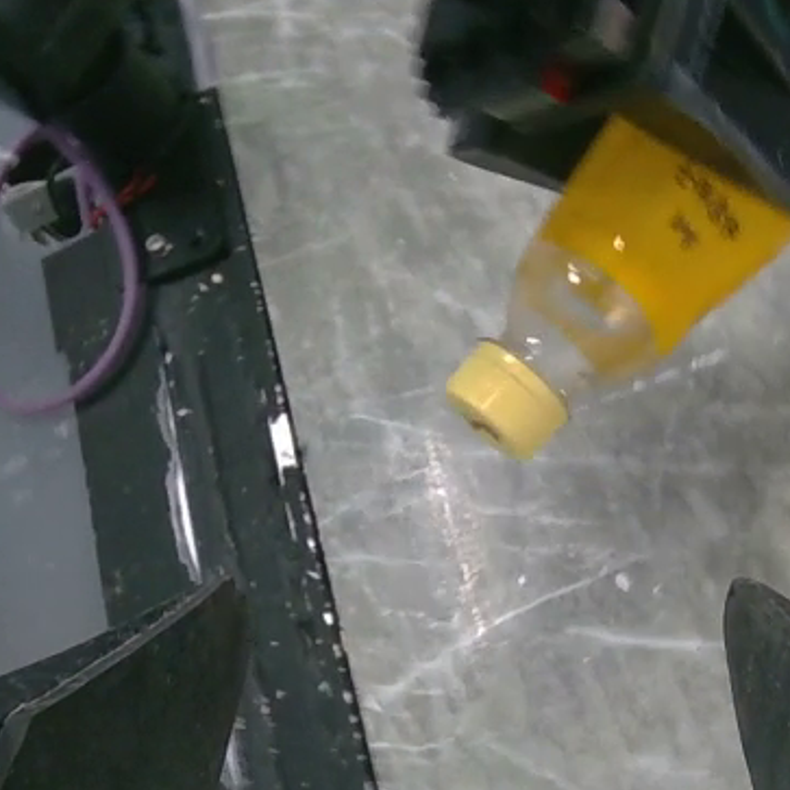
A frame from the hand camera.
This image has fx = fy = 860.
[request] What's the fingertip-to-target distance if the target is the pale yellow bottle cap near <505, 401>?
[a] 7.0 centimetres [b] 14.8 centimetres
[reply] a
